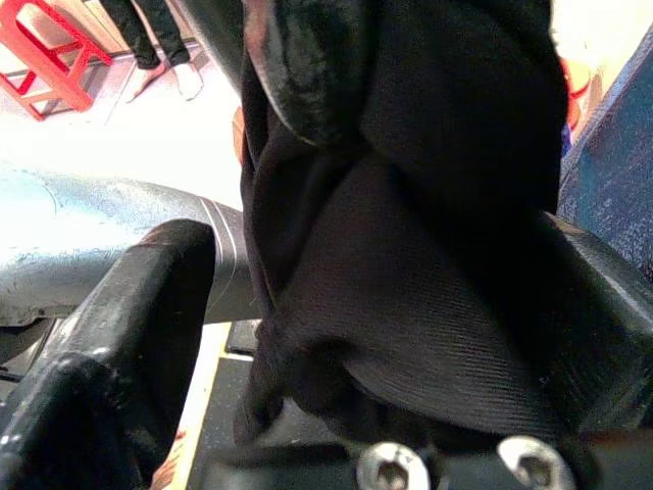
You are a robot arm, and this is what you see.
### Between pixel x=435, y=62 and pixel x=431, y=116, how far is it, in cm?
0.8

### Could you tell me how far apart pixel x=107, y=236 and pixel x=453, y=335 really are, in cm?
18.8

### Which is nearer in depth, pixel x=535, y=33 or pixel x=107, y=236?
pixel x=535, y=33

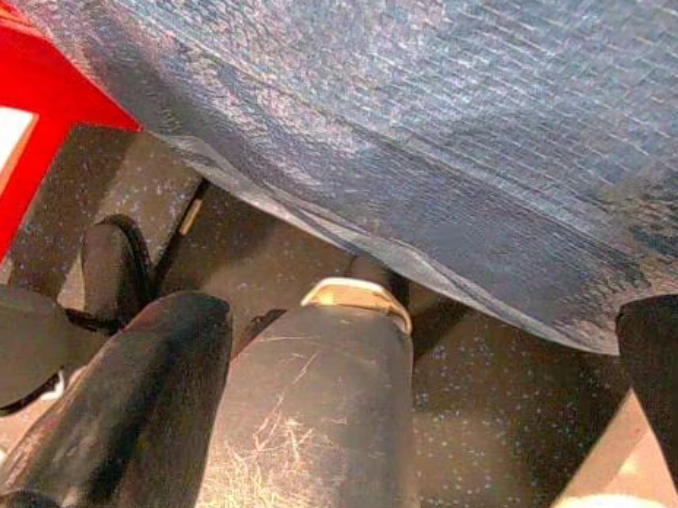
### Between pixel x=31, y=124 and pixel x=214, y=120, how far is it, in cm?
40.0

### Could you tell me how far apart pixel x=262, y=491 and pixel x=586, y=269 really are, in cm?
8.8

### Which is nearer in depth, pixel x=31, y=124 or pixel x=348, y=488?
pixel x=348, y=488

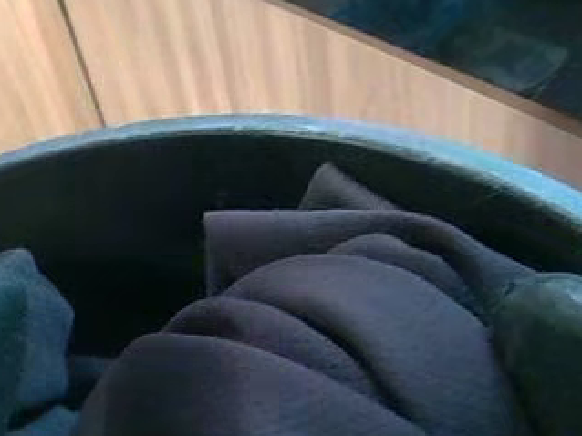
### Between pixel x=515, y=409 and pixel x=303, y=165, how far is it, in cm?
9.8

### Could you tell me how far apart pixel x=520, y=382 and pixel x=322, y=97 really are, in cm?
56.9

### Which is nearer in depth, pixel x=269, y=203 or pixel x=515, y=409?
pixel x=515, y=409

